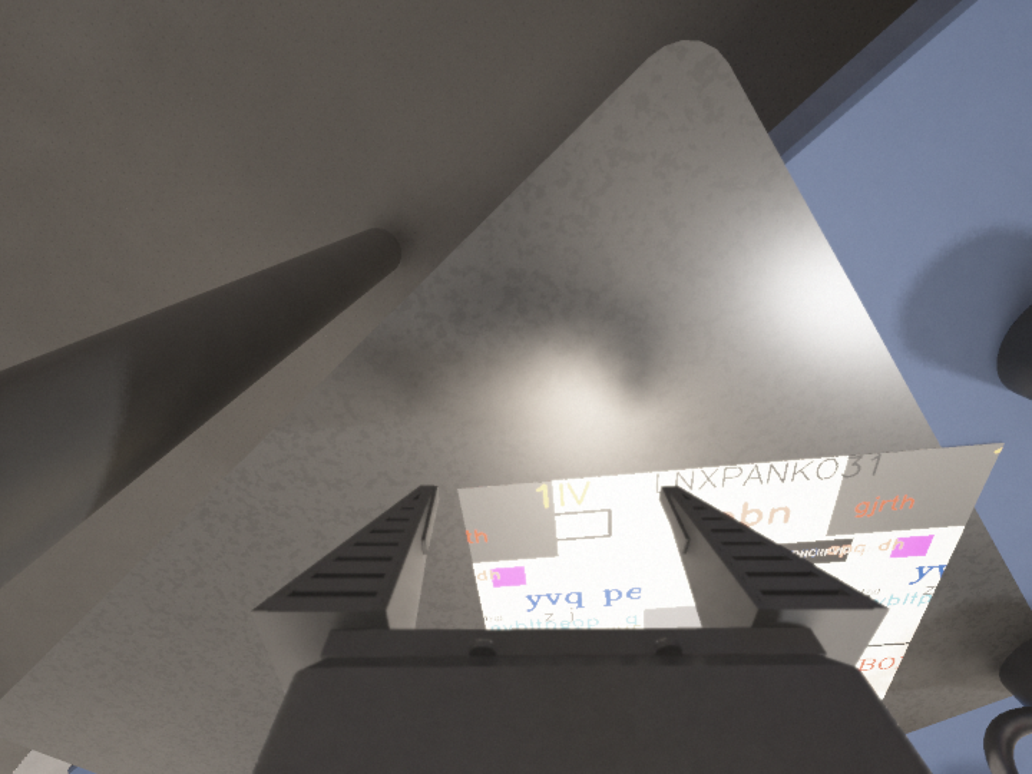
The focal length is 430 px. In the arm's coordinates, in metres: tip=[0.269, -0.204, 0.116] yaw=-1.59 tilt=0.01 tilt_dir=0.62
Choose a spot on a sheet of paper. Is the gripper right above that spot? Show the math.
Sheet of paper: at (801, 505)
Spot straight below the gripper: (543, 436)
Offset right in the picture ≈ 0.108 m
Offset up in the picture ≈ -0.033 m
Picture right, in the arm's axes = (cos(yaw), sin(yaw)) = (cos(-1.59), sin(-1.59)) = (-0.019, -1.000)
Picture up, in the arm's axes = (-sin(yaw), cos(yaw)) = (1.000, -0.019)
Move = offset right × picture right + offset up × picture up = 0.108 × (-0.019, -1.000) + (-0.033) × (1.000, -0.019) = (-0.035, -0.107) m
Goal = tip + move = (0.269, -0.204) + (-0.035, -0.107) = (0.234, -0.311) m
Length of the move = √((-0.035)² + (-0.107)²) = 0.113 m
Lined up (within 0.02 m)? 0.113 ≥ 0.02, so no
